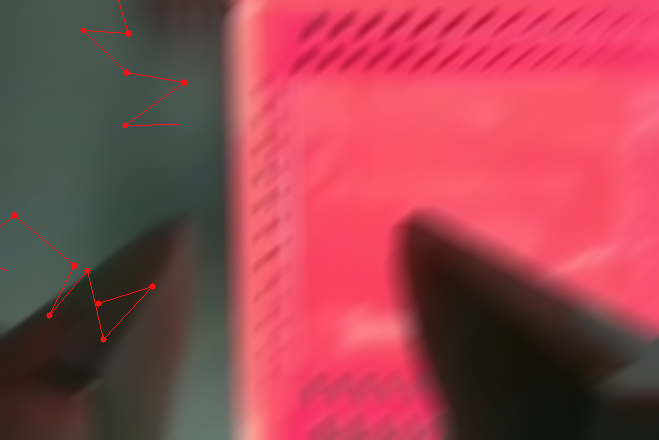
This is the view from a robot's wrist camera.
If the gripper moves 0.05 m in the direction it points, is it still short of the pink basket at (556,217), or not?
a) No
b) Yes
b
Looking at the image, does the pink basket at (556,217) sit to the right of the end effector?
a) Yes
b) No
a
